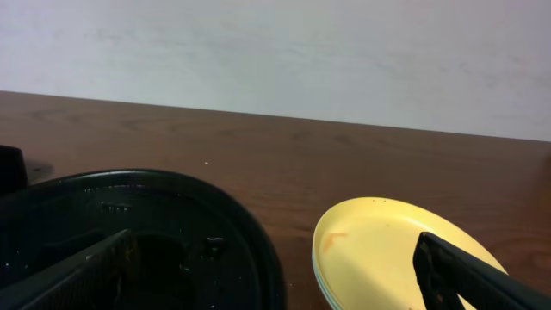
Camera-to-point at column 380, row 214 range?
33.9 cm
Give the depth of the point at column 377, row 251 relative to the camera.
30.5 cm
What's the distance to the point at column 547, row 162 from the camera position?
52.5 cm
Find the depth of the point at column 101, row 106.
61.0 cm
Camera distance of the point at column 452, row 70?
55.5 cm
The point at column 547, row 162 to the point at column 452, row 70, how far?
24.6 cm
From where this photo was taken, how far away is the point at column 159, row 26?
55.8 cm
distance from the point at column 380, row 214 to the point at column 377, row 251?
5.0 cm
